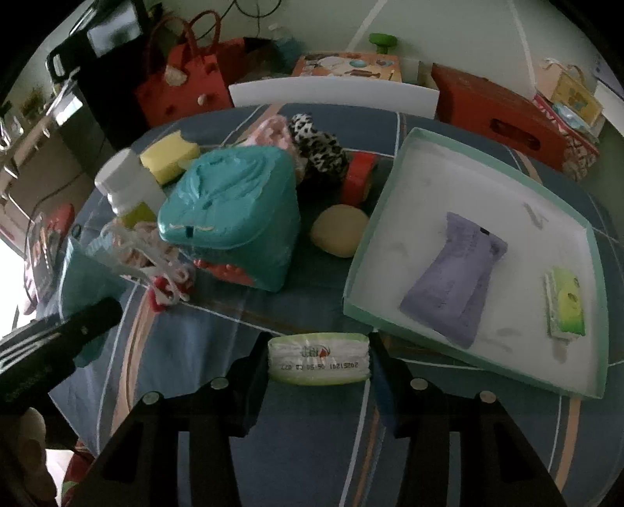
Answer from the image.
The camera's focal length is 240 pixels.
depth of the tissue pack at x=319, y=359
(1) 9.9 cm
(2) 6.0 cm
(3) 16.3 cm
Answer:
1
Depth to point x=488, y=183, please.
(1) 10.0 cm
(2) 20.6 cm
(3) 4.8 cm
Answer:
2
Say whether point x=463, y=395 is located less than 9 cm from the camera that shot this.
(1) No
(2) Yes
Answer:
1
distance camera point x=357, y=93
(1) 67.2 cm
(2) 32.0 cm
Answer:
2
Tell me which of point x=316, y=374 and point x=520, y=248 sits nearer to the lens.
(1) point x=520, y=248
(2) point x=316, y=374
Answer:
2
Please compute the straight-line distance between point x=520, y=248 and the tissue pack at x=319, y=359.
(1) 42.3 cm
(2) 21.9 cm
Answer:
2
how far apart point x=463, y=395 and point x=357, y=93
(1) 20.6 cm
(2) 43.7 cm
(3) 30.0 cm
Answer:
2
